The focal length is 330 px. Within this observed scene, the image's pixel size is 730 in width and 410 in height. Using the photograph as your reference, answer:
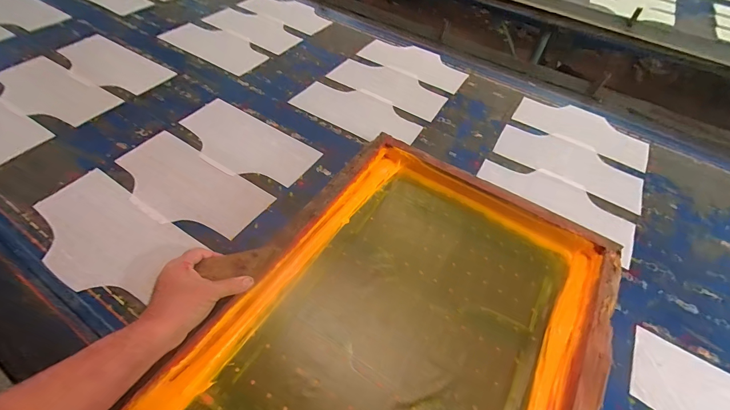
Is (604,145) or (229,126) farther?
(604,145)

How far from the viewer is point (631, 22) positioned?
1.34 metres

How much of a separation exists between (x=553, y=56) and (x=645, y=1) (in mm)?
510

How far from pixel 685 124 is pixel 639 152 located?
0.893 ft

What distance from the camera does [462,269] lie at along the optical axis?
604 millimetres

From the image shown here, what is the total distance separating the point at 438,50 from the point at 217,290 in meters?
1.03

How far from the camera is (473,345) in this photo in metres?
0.52

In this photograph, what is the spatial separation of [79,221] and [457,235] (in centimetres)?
71.6

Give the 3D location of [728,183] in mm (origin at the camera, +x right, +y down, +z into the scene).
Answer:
(883, -53, 811)

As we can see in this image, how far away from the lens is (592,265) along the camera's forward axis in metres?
0.61

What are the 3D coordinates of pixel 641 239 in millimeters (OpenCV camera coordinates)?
(560, 70, 678)

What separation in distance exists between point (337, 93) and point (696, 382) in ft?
2.99

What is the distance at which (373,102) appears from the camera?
2.894 feet

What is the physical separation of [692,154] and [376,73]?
0.88 meters

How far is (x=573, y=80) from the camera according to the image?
42.24 inches

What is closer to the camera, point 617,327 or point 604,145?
point 617,327

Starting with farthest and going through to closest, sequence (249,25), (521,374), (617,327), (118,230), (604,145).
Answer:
1. (249,25)
2. (604,145)
3. (118,230)
4. (617,327)
5. (521,374)

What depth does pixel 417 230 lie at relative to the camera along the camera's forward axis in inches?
25.47

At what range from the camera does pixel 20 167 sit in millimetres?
683

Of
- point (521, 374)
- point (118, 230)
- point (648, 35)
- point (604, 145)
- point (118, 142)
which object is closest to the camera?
point (521, 374)

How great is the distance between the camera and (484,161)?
2.557 feet

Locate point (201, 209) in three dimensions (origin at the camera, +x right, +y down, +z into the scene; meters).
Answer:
(-0.326, 0.010, 0.668)

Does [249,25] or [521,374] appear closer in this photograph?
[521,374]
